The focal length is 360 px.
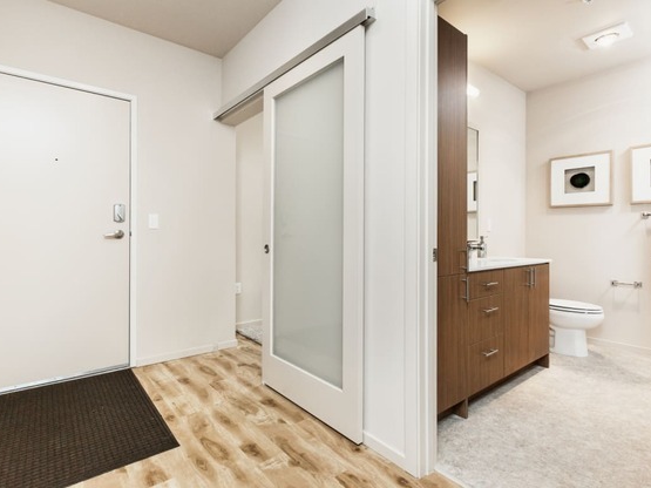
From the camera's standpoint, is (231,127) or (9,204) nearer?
(9,204)

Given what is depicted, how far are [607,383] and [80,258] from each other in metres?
3.67

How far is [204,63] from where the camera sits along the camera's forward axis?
9.79 feet

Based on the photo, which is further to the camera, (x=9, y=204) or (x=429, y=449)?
(x=9, y=204)

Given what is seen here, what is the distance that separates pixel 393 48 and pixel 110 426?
2.28 meters

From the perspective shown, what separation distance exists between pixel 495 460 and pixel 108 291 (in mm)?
2551

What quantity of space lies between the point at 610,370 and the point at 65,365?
3.88 metres

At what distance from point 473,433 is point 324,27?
2.25m

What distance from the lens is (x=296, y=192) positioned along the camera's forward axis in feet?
7.11

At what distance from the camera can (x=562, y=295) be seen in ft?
11.8

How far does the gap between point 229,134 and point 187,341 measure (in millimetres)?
1789

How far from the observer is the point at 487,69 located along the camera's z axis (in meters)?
3.29

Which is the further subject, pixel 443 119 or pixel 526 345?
pixel 526 345

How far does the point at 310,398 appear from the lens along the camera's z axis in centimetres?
200

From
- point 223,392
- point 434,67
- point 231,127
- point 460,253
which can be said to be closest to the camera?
point 434,67

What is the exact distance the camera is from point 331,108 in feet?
6.32

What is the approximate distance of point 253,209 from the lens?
3.83 metres

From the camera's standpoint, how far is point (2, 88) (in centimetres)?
216

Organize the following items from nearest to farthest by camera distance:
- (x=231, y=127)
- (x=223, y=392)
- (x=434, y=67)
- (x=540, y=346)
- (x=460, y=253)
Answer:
1. (x=434, y=67)
2. (x=460, y=253)
3. (x=223, y=392)
4. (x=540, y=346)
5. (x=231, y=127)

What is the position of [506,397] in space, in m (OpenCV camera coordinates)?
(1.11, 0.94, 2.30)

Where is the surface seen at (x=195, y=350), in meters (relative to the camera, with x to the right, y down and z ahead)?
(-1.08, 0.87, 2.95)

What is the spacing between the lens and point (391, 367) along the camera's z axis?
1619 mm

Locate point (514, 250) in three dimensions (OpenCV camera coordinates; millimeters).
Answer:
(1858, 64, 3683)
